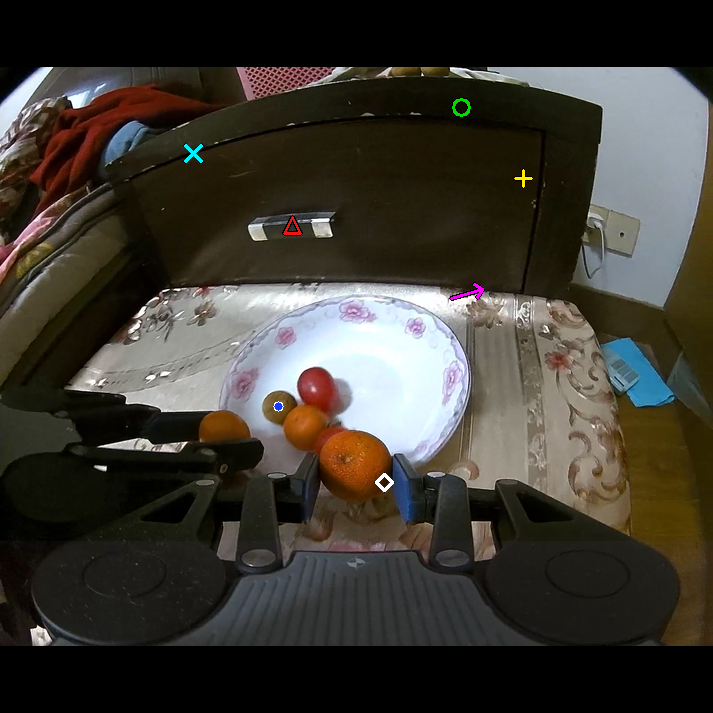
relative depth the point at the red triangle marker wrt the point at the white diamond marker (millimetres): 149
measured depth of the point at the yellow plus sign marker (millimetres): 202
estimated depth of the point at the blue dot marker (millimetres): 224
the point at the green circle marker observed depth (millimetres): 173
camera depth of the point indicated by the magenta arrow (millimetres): 292
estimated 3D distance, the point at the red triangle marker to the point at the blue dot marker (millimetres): 171
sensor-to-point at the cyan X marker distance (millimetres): 247
